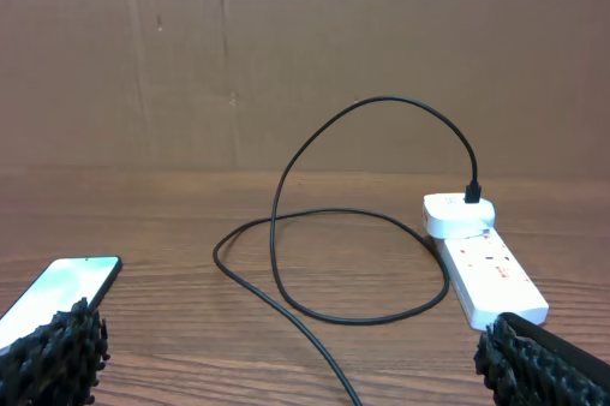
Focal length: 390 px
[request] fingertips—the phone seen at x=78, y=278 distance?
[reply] 37.3 cm
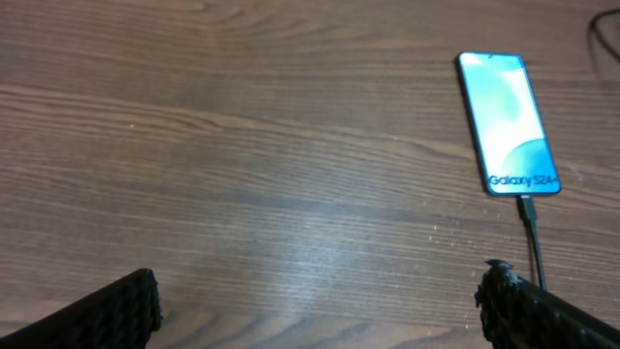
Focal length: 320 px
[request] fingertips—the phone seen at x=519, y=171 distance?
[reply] 28.2 cm
